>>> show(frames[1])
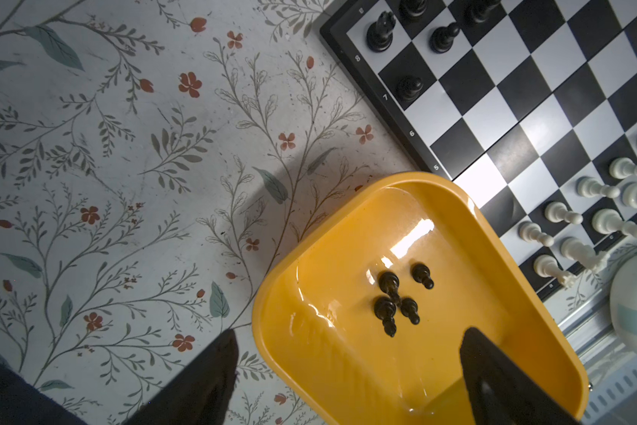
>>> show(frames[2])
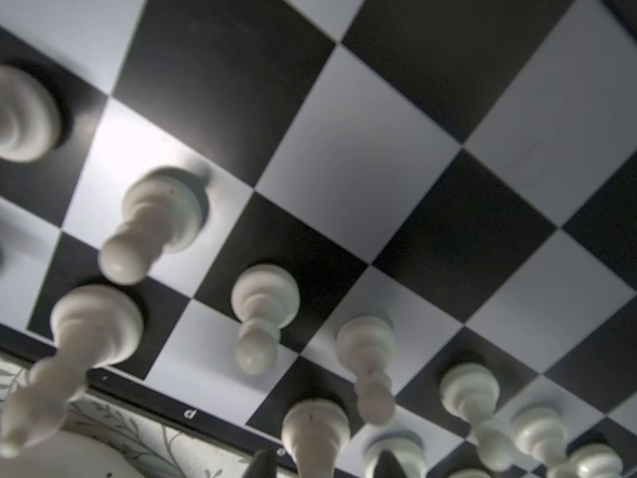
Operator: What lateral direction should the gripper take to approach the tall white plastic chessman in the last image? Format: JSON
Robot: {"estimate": "left"}
